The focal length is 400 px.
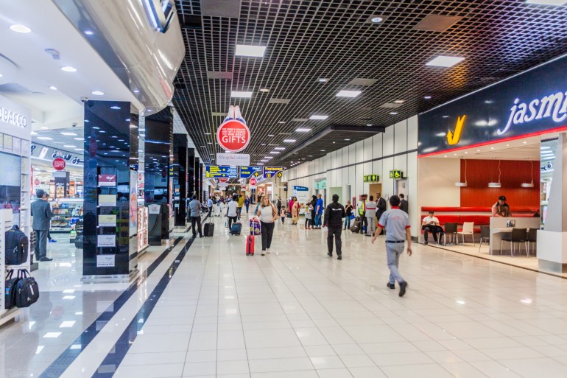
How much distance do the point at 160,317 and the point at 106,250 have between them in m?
2.43

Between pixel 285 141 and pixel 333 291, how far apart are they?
14.6 m

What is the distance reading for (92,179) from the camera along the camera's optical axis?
6.57 metres

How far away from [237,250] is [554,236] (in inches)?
274

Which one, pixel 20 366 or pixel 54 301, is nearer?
pixel 20 366

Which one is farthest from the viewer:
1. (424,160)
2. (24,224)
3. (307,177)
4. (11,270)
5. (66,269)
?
(307,177)

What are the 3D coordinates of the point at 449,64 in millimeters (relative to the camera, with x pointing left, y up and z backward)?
(-3226, 2417, -7836)

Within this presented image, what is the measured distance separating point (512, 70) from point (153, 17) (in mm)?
7263

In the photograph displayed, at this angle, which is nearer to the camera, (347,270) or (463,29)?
(463,29)

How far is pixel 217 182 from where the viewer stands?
54.9 metres

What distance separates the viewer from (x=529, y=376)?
3219mm

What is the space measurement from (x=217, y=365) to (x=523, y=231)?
8.88m

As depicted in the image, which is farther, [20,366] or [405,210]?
[405,210]

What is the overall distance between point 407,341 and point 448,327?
75 centimetres

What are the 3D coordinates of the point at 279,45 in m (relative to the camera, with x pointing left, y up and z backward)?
(0.07, 2.43, -6.83)

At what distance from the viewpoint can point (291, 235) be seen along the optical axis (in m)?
14.7

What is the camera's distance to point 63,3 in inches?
118

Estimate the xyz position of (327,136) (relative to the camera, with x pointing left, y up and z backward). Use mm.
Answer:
(-1826, 2179, -16812)

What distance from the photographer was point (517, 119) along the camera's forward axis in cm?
842

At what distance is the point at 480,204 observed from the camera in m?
13.2

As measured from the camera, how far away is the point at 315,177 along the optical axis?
28078 mm

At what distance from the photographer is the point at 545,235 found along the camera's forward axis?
7.89m

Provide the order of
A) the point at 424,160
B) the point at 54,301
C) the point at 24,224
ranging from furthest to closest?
the point at 424,160 > the point at 24,224 > the point at 54,301
